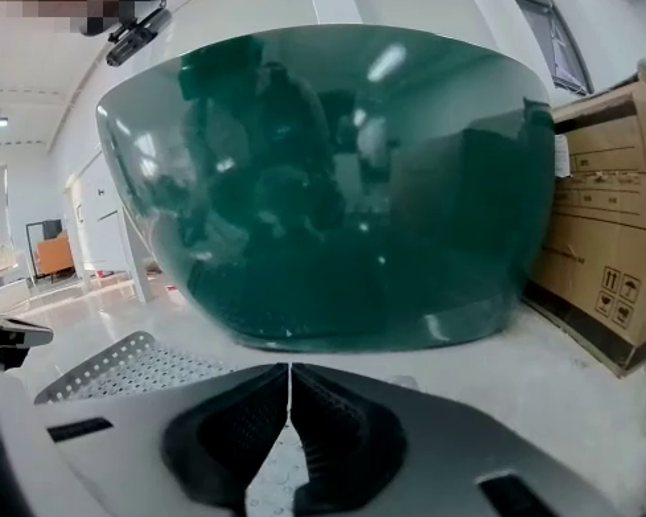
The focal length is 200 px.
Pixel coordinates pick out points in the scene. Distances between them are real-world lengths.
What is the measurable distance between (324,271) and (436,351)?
28.8 centimetres

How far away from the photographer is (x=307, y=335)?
363 millimetres

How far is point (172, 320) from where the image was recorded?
0.515 metres

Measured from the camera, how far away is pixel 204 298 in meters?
0.361

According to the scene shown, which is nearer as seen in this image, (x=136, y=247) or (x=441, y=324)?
(x=441, y=324)

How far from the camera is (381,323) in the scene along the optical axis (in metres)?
0.343

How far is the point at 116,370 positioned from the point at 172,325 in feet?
0.735

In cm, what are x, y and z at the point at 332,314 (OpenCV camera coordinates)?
(1.7, 9.5, 33.9)

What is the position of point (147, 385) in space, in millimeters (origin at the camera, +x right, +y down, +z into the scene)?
(-326, 246, 251)

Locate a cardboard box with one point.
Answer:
(622, 213)

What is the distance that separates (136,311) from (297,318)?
0.730 meters

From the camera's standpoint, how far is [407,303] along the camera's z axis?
0.323 metres

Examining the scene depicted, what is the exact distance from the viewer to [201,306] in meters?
0.375

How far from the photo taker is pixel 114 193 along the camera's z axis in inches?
22.31

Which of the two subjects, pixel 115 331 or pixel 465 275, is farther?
pixel 115 331

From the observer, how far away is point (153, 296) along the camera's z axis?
713 millimetres

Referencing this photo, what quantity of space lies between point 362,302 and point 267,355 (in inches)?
8.95

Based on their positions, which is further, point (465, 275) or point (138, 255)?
point (138, 255)
